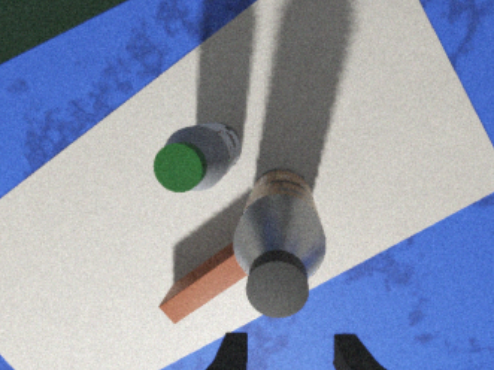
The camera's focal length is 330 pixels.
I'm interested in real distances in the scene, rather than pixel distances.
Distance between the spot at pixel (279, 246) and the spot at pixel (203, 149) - 8.3 cm
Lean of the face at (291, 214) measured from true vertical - 25 degrees
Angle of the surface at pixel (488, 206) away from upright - 89 degrees
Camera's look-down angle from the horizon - 76 degrees
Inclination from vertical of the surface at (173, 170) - 90 degrees
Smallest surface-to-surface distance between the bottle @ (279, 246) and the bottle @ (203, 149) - 2.6 cm
